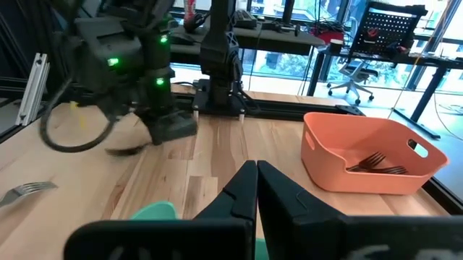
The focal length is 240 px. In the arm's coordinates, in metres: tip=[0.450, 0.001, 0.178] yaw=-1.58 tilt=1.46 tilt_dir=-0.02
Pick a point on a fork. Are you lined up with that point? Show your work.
Fork: pixel (26, 188)
Going straight down, the gripper lands: below the image
Offset right in the image ≈ -0.259 m
Offset up in the image ≈ 0.139 m
Image right, in the arm's axes = (cos(yaw), sin(yaw)) = (cos(-1.58), sin(-1.58)) = (-0.009, -1.000)
Image up, in the arm's axes = (-sin(yaw), cos(yaw)) = (1.000, -0.009)
Move = offset right × image right + offset up × image up = -0.259 × (-0.009, -1.000) + 0.139 × (1.000, -0.009) = (0.141, 0.258) m
Goal = tip + move = (0.450, 0.001) + (0.141, 0.258) = (0.591, 0.259) m
Length of the move = √(0.141² + 0.258²) = 0.294 m
Lined up (within 0.02 m)? 0.294 ≥ 0.02, so no
